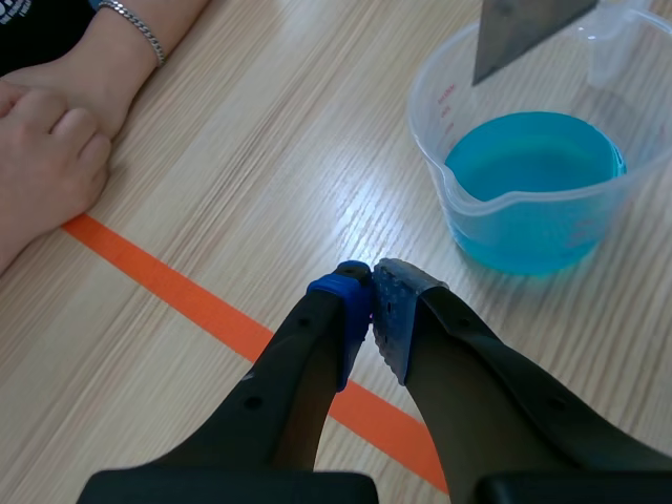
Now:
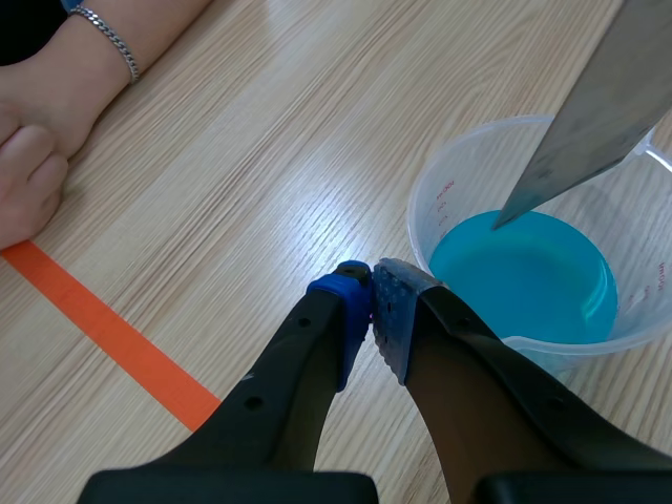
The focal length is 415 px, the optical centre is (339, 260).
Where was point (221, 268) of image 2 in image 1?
[253, 213]
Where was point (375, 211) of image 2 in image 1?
[391, 144]
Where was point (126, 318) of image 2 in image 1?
[174, 267]
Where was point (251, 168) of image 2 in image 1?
[272, 123]
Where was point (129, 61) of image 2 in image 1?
[154, 44]
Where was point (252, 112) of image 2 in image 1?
[269, 74]
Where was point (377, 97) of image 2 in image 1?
[385, 41]
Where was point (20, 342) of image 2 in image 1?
[87, 298]
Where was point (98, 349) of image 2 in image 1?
[152, 295]
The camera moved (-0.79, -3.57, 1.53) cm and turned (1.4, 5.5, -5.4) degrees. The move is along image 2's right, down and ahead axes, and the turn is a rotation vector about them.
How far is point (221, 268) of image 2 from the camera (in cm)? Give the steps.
In image 1: (253, 213)
Lens distortion: small
With the camera's turn undone = (253, 213) rotated by (-1.4, -5.5, 5.4) degrees = (215, 212)
Disparity in y = 212 - 268 = -56 px
Pixels from centre = 212 - 260 = -48 px
Depth = (focal length · move down - pixels from centre · move ahead) / disparity = (415 · (-3.57) - (-48) · 1.53) / (-56) = (-1481.55 - (-73.44)) / (-56) = -1408.11 / (-56) = 25.1 cm
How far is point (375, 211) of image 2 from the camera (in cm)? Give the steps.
In image 1: (391, 144)
Lens distortion: small
With the camera's turn undone = (391, 144) rotated by (-1.4, -5.5, 5.4) degrees = (361, 159)
Disparity in y = 159 - 211 = -52 px
Pixels from centre = 159 - 260 = -101 px
Depth = (focal length · move down - pixels from centre · move ahead) / disparity = (415 · (-3.57) - (-101) · 1.53) / (-52) = (-1481.55 - (-154.53)) / (-52) = -1327.02 / (-52) = 25.5 cm
